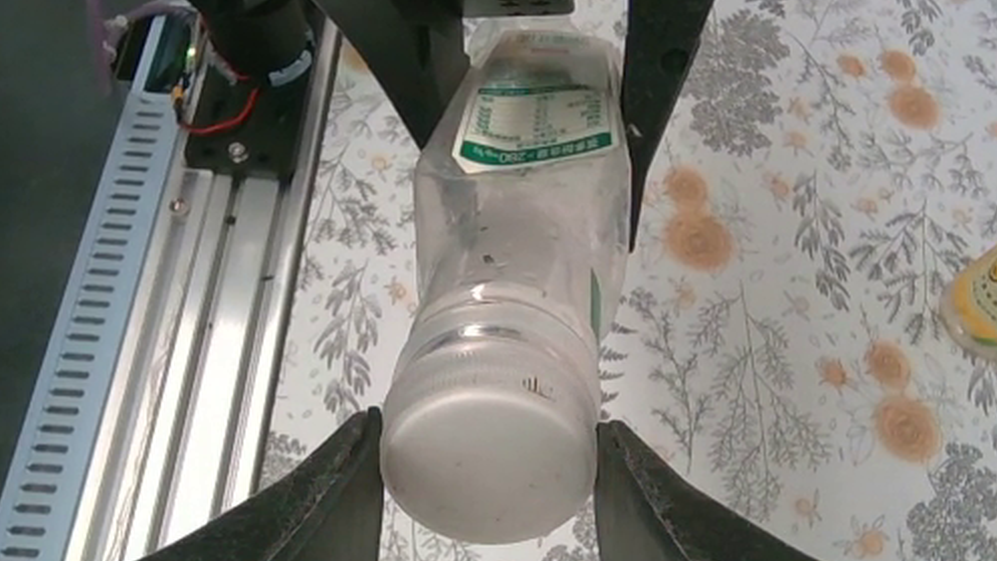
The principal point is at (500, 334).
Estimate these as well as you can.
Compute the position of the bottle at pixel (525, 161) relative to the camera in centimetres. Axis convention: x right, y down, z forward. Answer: (0.6, -4.4, 20.1)
